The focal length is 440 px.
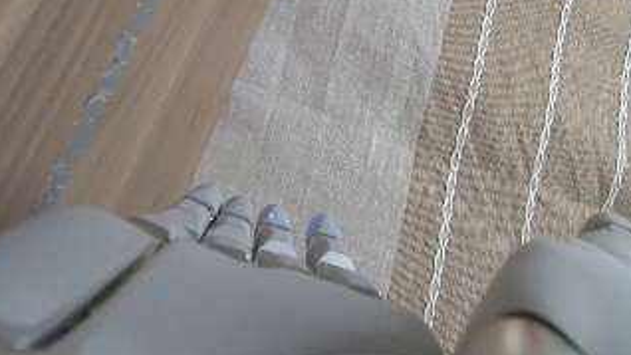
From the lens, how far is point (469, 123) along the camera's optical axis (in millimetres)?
548

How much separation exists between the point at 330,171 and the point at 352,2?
0.686 feet

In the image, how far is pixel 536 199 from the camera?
21.37 inches

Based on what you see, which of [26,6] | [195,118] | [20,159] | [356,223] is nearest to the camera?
[26,6]

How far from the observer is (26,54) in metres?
0.20

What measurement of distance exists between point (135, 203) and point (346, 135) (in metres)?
0.26

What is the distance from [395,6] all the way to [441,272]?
1.057ft

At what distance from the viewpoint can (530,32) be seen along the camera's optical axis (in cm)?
57.4

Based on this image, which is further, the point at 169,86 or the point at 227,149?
the point at 227,149

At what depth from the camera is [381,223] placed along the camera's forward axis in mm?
526

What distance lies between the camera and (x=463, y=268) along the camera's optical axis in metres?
0.52

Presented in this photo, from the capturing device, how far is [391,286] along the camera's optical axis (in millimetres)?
515

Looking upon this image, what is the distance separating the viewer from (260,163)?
0.53 metres

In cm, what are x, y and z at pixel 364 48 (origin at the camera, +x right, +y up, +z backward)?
(6.5, 15.3, -55.8)

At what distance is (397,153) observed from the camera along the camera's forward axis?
21.30 inches

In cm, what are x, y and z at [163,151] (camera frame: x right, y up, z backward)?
(-12.5, 2.1, -39.1)

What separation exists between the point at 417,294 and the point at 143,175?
12.72 inches

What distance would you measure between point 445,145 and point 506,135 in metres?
0.08

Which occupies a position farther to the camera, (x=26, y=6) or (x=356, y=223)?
(x=356, y=223)

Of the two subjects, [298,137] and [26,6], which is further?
[298,137]

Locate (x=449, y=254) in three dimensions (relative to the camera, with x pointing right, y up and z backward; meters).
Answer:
(0.166, -0.087, -0.525)

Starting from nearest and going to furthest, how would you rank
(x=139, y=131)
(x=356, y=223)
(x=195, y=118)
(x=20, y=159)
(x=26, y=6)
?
(x=26, y=6) → (x=20, y=159) → (x=139, y=131) → (x=195, y=118) → (x=356, y=223)

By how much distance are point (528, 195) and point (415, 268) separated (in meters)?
0.18
